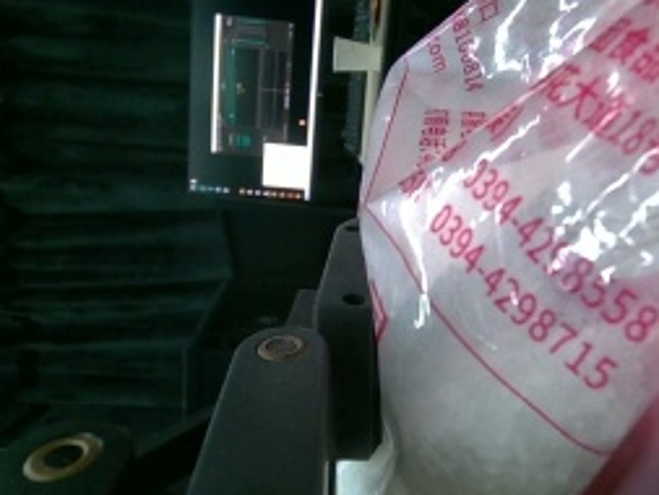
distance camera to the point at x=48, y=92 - 233 cm.
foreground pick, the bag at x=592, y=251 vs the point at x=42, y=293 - The bag at x=592, y=251.
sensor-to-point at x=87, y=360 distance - 256 cm.
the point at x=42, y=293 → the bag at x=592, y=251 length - 274 cm.
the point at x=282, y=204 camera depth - 196 cm.
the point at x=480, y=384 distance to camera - 7 cm.
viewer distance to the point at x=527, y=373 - 6 cm.
